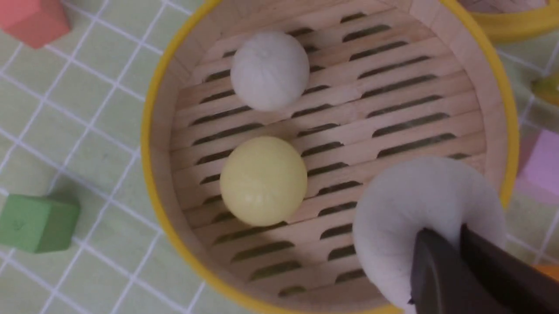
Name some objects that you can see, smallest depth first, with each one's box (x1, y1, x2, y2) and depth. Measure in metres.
1. yellow ball: [220, 137, 307, 226], 0.230 m
2. purple block: [515, 130, 559, 204], 0.245 m
3. bamboo steamer basket: [142, 0, 518, 314], 0.274 m
4. green block: [0, 195, 80, 253], 0.274 m
5. yellow rimmed basket: [471, 0, 559, 43], 0.287 m

